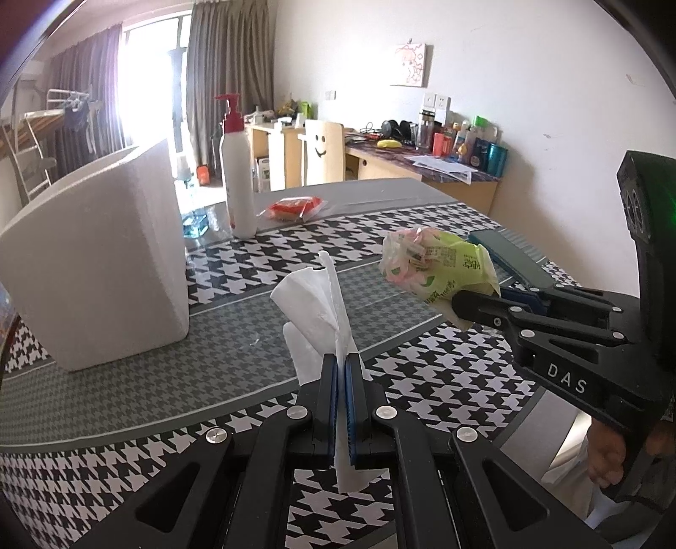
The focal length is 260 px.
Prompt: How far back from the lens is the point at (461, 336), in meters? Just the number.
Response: 0.228

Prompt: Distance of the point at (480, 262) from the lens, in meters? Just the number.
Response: 0.152

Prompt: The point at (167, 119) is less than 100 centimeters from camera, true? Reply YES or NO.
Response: NO.

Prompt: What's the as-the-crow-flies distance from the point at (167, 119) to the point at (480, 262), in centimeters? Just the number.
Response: 390.1

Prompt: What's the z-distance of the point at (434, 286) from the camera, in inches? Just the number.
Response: 6.6

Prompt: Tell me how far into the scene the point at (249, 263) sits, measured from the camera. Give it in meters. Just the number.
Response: 0.293

